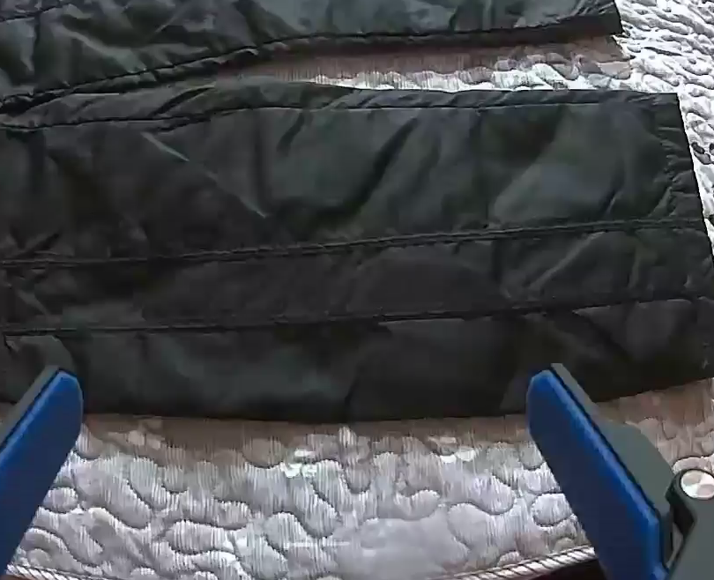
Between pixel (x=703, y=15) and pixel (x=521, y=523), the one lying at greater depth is pixel (x=703, y=15).
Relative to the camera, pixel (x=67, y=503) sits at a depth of 259 mm.
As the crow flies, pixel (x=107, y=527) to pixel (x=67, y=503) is 27 mm.
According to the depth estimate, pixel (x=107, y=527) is 258 mm from the camera.
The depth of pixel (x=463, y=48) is 363 mm.
